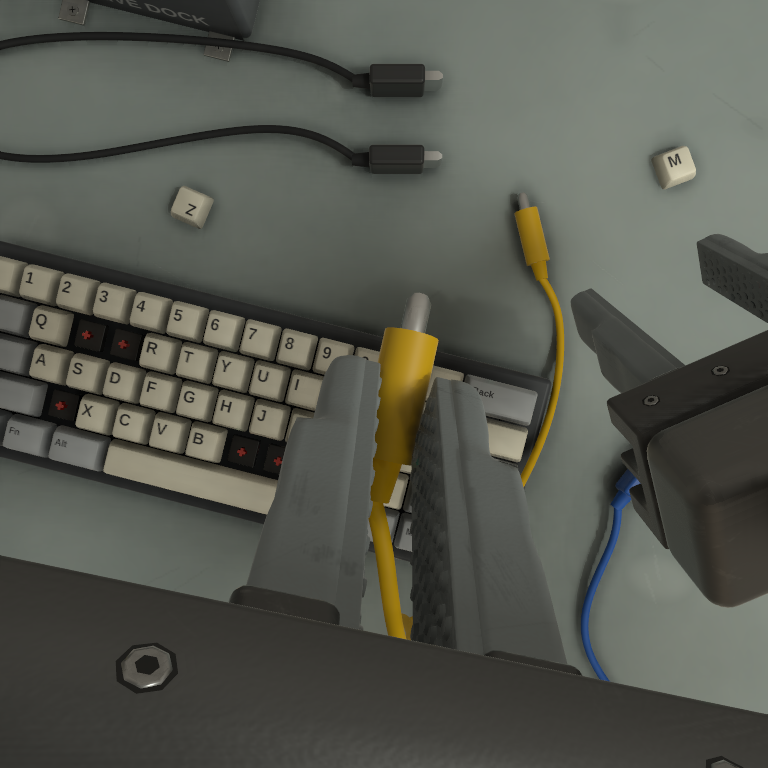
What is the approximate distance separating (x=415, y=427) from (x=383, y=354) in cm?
1.7

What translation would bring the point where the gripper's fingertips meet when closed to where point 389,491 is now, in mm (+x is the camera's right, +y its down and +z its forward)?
(-2, 18, -2)

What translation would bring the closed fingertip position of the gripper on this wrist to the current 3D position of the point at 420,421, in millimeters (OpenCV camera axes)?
(5, 3, -3)

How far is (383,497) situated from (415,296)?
4.4 cm

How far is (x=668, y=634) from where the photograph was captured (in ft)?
1.239

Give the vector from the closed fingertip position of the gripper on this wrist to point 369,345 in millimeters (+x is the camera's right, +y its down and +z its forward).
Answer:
(-10, -25, 208)

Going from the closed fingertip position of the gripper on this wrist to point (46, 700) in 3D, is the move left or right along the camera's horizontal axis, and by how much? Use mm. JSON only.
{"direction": "left", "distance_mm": 28}

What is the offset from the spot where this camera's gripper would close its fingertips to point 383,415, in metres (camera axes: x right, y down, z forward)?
(-0.003, 0.001, -0.005)

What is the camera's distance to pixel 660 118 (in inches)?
14.58

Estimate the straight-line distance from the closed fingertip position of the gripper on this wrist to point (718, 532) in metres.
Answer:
0.085

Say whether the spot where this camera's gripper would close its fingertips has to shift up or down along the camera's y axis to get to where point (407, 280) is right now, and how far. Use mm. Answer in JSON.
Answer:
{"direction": "up", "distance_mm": 61}

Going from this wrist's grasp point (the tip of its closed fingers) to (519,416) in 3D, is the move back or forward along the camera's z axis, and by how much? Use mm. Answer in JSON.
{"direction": "forward", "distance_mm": 193}

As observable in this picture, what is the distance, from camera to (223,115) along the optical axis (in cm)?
37.5

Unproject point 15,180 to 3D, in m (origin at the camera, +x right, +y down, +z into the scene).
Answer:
(-0.198, -0.110, 0.378)

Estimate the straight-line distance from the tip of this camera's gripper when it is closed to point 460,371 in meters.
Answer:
0.211

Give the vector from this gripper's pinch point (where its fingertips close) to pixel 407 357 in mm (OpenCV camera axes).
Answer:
(2, -11, -4)

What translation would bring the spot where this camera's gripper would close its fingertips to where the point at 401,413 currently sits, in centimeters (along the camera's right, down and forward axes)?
(0.1, 0.1, -0.5)

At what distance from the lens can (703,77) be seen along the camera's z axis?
369mm

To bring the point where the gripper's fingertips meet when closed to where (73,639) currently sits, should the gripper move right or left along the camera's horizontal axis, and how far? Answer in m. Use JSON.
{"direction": "left", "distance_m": 0.028}
